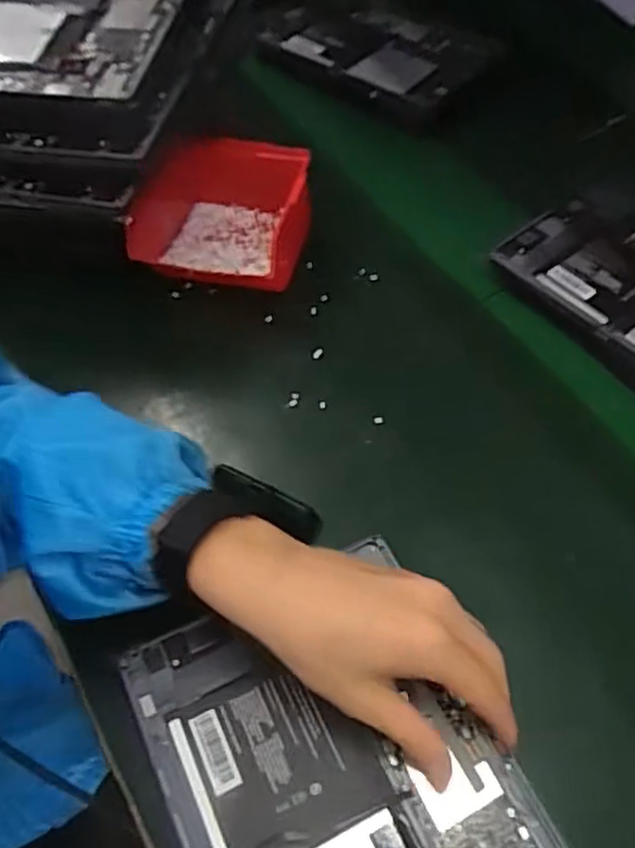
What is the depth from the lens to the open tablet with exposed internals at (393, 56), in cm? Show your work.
Edges: (270, 19), (471, 85)
Actual span across the line of sight ≈ 24.3 cm
Span in pixels = √((471 − 270)² + (85 − 19)²) = 212 px
Focal length ≈ 690 px
Depth = focal length × actual span / span in pixels = 690 × 24.3 / 212 = 79.1 cm
